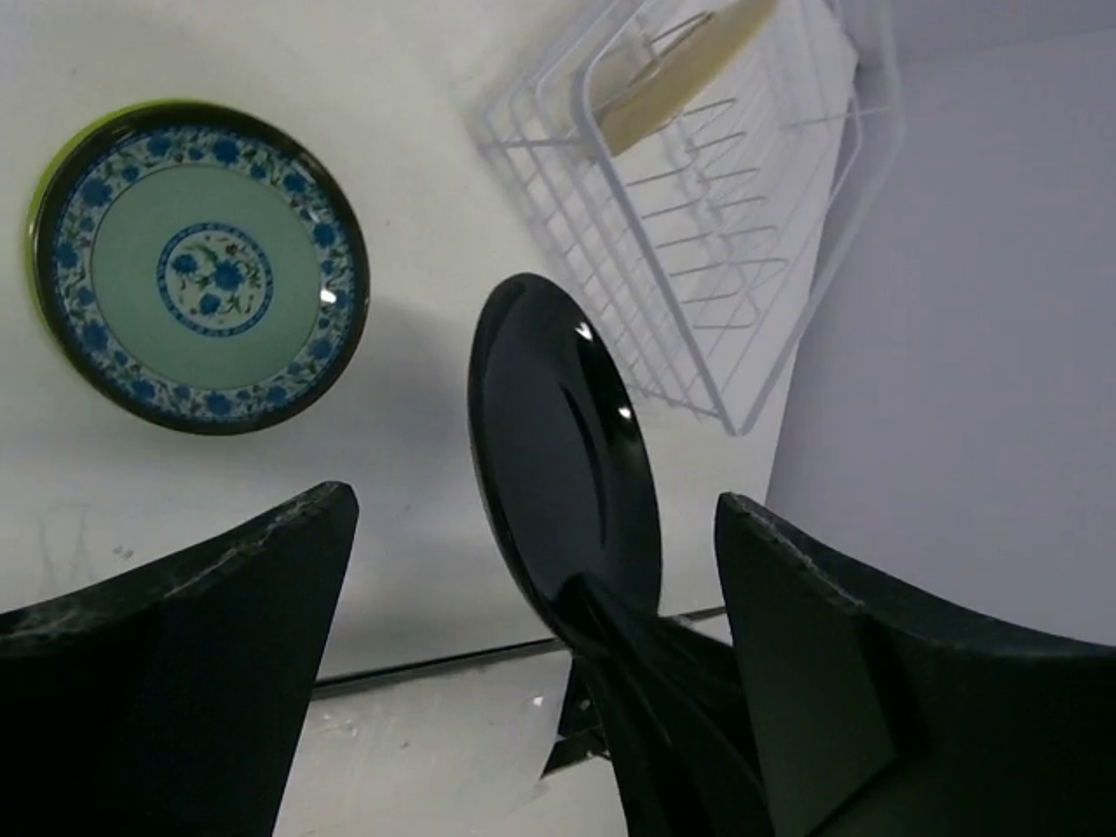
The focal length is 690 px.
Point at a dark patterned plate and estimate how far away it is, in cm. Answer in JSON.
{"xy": [199, 244], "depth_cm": 31.8}
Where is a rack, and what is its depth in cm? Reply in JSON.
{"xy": [687, 243], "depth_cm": 62.7}
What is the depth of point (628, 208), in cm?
38.3
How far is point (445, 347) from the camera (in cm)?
44.5
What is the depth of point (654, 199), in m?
0.581
